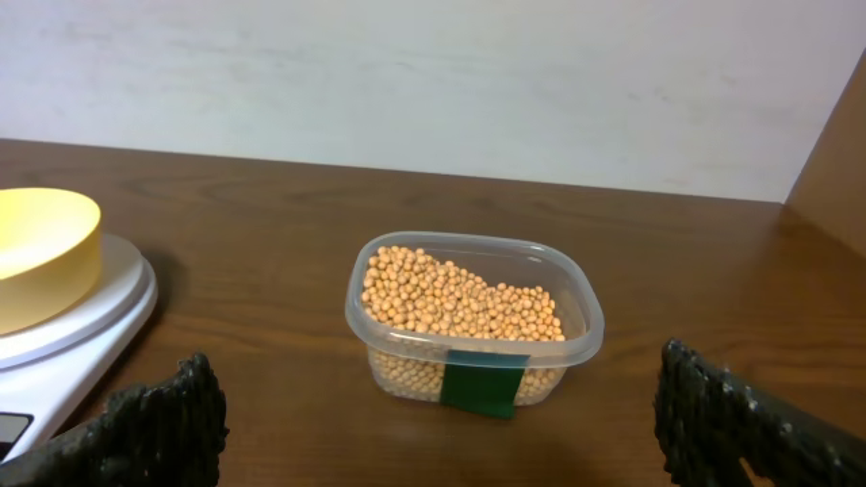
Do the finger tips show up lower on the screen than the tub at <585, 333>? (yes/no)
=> Yes.
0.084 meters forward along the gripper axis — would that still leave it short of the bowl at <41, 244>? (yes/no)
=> Yes.
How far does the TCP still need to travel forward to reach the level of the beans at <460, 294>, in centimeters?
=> Approximately 18.0 centimeters.
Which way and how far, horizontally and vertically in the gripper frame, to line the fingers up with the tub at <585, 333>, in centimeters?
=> 9.2 centimeters to the right, 8.7 centimeters down.
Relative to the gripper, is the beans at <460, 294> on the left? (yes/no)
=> No.
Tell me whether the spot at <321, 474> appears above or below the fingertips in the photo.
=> Below.
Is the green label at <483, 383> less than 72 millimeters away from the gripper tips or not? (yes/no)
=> No.
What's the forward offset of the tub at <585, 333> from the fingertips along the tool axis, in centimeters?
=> Approximately 14.3 centimeters.
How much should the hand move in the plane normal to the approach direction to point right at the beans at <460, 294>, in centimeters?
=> 2.0 centimeters to the right, 8.3 centimeters down.
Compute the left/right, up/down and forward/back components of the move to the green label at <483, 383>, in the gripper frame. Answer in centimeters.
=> 3.2 centimeters to the right, 11.7 centimeters down, 13.3 centimeters forward.
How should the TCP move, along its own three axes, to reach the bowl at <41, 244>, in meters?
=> 0.279 meters to the left, 0.060 meters down, 0.208 meters forward.
